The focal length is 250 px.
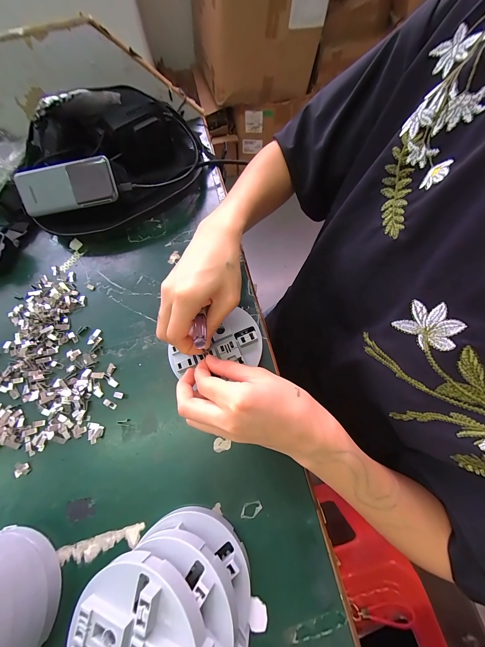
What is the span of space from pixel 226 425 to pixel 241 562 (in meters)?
0.120

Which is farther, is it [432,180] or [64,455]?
[64,455]

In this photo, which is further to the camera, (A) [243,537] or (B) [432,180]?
(A) [243,537]

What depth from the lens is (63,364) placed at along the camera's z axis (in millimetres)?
295

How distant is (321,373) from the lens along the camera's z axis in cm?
30.0

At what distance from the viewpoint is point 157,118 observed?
35.1cm

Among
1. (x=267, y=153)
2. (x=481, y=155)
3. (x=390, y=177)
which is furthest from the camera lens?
(x=267, y=153)

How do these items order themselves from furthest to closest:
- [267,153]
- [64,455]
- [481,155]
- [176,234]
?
1. [176,234]
2. [267,153]
3. [64,455]
4. [481,155]

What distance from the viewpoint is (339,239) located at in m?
0.257

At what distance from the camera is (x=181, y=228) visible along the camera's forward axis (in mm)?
363

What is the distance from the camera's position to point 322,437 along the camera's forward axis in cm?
20.5

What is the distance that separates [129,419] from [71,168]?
1.063 feet

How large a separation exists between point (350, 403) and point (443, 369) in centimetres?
10.7

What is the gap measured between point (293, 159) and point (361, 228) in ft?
0.473

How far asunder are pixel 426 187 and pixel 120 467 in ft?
1.199

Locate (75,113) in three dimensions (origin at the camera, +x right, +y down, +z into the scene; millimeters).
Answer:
(-222, -278, 330)

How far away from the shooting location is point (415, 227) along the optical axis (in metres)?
0.189

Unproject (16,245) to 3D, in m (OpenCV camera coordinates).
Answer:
(-0.337, -0.117, 0.372)

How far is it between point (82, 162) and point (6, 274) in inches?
7.49

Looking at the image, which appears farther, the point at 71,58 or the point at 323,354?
the point at 71,58

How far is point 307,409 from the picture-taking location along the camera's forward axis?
20.6 centimetres

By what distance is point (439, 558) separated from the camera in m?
0.219

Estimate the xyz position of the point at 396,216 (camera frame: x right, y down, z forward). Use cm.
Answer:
(12.7, -8.9, 20.6)
